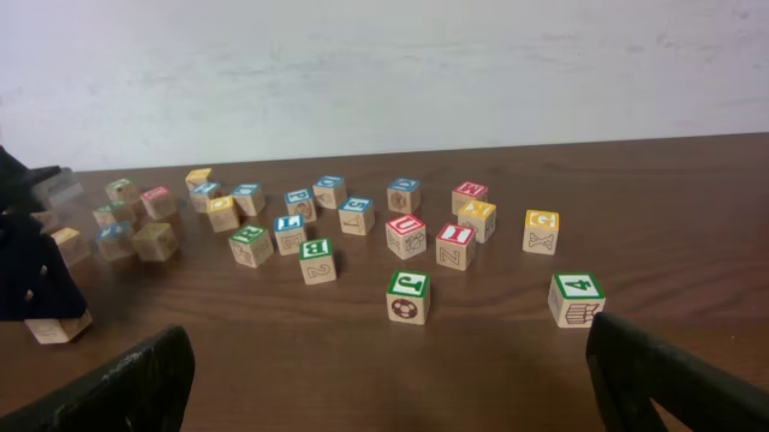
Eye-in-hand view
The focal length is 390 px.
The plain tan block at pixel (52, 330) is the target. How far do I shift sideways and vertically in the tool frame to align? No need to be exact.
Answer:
Left: 0.28 m, then down: 0.15 m.
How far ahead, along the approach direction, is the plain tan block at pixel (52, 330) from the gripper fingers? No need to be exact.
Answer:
0.18 m.
